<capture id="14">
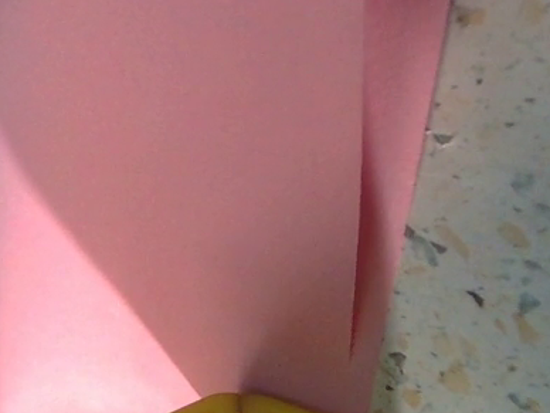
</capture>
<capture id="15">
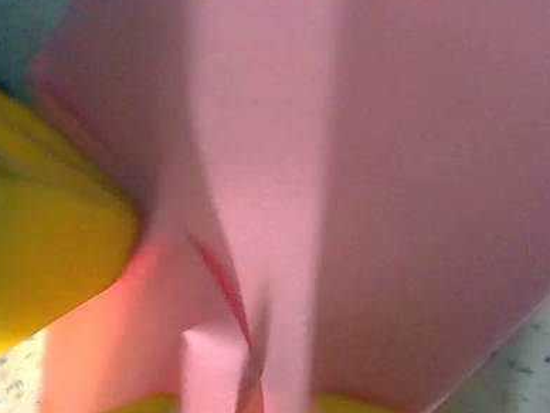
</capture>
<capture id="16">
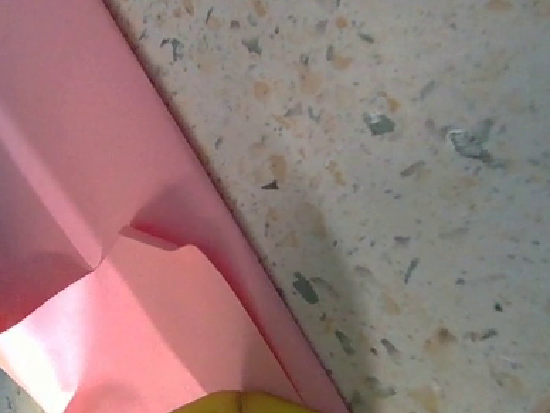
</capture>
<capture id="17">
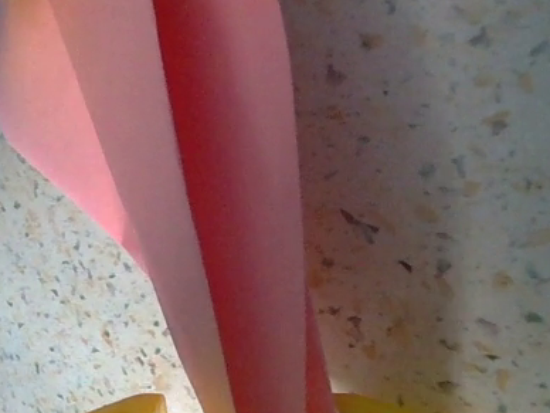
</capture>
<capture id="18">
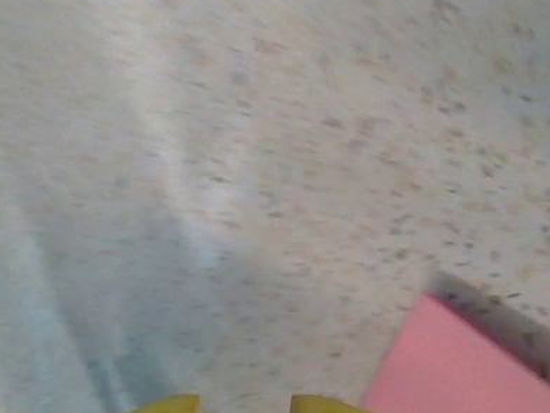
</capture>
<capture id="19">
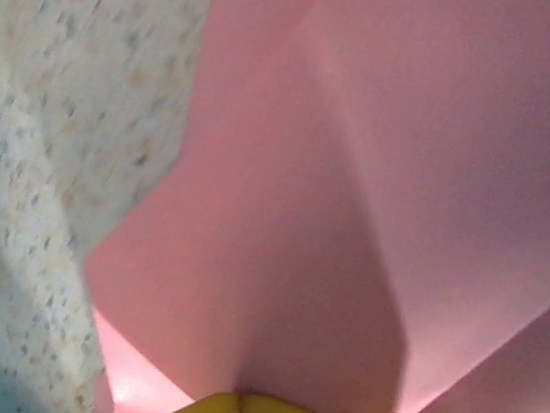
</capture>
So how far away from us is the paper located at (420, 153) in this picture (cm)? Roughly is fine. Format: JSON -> {"estimate_cm": 7}
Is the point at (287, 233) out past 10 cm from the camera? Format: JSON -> {"estimate": false}
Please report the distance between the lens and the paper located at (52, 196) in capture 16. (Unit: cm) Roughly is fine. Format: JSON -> {"estimate_cm": 12}
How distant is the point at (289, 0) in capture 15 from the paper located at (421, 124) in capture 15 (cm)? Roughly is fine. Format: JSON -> {"estimate_cm": 3}
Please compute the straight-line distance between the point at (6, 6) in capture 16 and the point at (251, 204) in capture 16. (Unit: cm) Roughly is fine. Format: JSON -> {"estimate_cm": 8}
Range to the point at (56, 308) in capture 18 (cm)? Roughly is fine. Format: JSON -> {"estimate_cm": 31}
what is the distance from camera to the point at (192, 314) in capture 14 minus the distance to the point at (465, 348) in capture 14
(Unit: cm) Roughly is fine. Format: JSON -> {"estimate_cm": 3}
